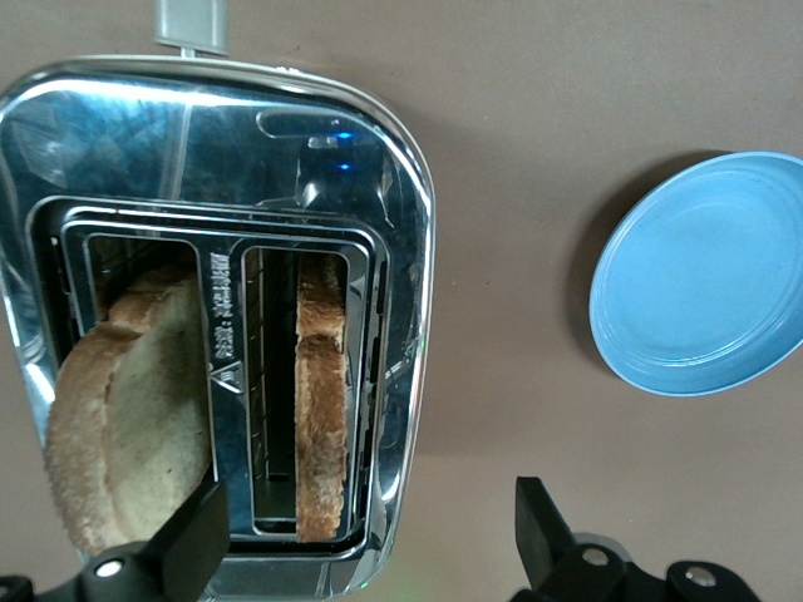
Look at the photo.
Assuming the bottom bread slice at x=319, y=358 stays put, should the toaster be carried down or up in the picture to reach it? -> Down
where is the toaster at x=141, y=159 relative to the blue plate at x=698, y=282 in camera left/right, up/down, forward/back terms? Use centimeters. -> Left: 31.3 cm, up: 2.7 cm, back: 23.0 cm
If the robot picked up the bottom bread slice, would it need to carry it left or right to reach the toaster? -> Left
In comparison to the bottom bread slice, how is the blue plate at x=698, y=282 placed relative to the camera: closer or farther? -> Farther
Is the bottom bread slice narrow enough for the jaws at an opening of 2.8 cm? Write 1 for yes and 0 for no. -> 1
